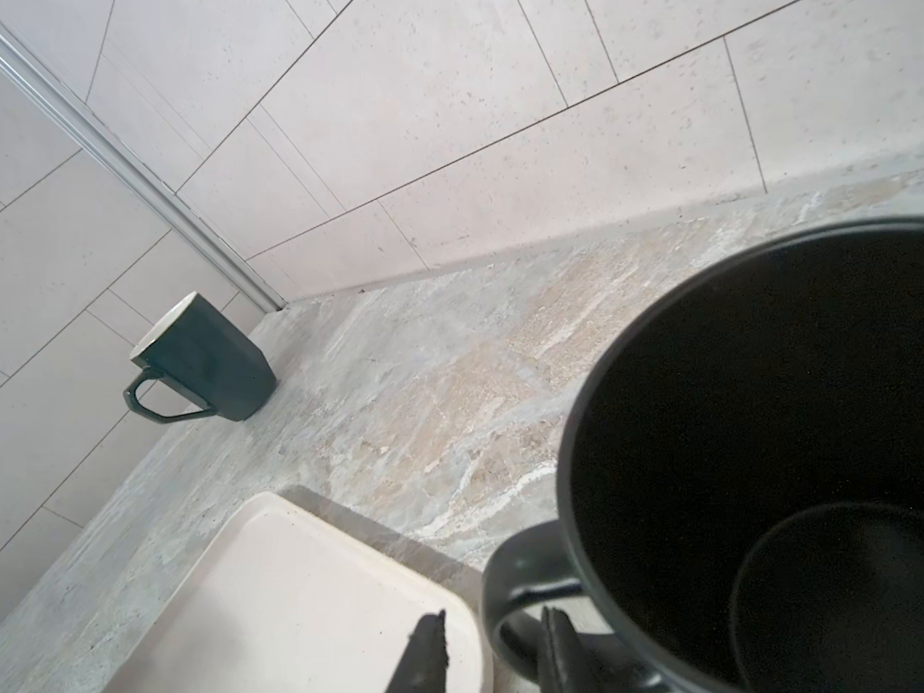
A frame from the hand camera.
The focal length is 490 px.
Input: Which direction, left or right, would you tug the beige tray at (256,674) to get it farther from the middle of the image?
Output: Left.
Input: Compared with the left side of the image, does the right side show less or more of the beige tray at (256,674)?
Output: Less.
